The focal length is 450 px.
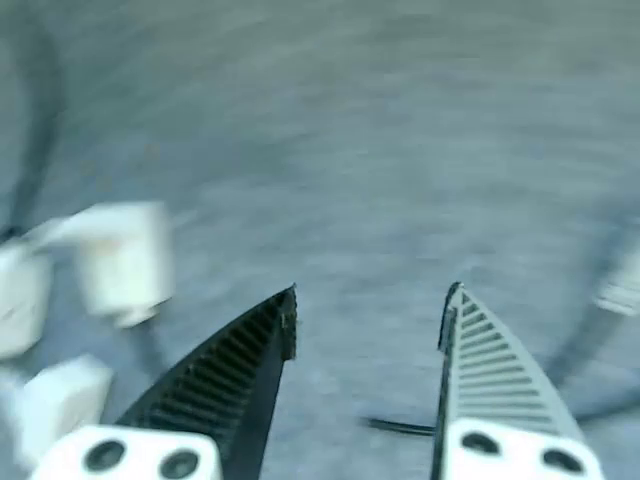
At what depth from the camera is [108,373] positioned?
21.9 centimetres

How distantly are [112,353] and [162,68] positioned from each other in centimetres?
13.5

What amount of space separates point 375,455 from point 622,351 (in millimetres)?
113

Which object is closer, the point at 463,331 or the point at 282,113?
the point at 463,331

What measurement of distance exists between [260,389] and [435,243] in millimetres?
116

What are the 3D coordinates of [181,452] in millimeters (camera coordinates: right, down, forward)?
(-23, 34, 74)

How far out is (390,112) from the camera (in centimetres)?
19.2

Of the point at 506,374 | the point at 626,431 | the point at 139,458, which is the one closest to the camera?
the point at 139,458

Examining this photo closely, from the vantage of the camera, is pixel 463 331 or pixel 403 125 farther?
pixel 403 125

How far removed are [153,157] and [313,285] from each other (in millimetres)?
94

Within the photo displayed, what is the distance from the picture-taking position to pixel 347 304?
19.9cm

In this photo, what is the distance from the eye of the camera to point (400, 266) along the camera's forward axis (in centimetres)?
19.5

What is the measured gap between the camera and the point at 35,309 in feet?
0.73

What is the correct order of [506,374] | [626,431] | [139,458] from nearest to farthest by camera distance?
[139,458] → [506,374] → [626,431]

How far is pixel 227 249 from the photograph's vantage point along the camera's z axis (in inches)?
8.09

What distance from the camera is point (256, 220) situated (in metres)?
0.20

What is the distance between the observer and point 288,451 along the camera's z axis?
0.21m

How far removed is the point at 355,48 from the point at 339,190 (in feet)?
0.20

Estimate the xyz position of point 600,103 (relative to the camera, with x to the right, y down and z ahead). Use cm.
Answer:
(11.2, -5.6, 18.2)

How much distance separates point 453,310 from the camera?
0.12 m

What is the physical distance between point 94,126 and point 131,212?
44mm

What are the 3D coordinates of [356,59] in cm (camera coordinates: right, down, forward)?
(1.5, -7.7, 19.2)
